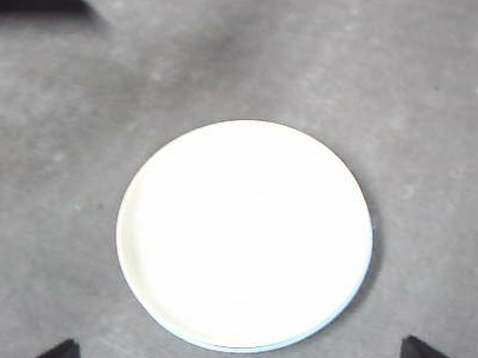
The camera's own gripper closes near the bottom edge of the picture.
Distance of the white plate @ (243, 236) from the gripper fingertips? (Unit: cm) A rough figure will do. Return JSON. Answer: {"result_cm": 33}
